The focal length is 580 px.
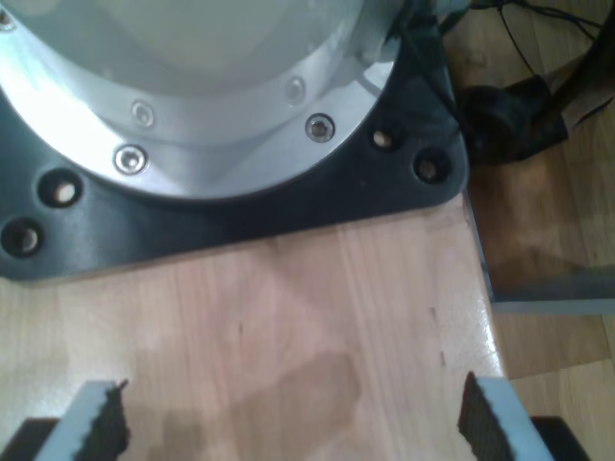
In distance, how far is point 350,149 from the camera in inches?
6.61

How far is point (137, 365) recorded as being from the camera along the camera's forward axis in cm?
17.3

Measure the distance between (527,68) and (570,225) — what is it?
0.283 meters

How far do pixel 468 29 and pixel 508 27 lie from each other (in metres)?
0.072

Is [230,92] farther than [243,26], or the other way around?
[230,92]

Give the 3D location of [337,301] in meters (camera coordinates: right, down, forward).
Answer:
(0.009, 0.021, 0.182)

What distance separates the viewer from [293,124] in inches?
5.22

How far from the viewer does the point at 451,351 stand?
0.604ft

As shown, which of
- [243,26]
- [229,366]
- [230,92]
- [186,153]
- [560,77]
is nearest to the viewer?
[243,26]

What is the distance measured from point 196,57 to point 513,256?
976 mm

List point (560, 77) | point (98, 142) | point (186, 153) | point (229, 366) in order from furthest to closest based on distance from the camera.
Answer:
point (560, 77) > point (229, 366) > point (98, 142) > point (186, 153)

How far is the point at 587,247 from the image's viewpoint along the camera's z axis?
1.006 meters

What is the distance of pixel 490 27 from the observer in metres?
1.032

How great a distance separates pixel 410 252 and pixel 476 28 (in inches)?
37.59

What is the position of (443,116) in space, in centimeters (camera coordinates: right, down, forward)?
(4.3, -3.8, 18.7)

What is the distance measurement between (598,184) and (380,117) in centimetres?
97.9

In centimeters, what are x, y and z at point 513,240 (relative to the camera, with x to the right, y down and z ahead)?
(34.6, 1.0, 99.5)

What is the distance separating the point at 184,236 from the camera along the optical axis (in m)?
0.161

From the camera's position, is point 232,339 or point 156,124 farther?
point 232,339

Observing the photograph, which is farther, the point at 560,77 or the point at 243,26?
the point at 560,77

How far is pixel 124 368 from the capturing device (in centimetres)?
17.3

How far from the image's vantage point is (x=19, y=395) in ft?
0.553
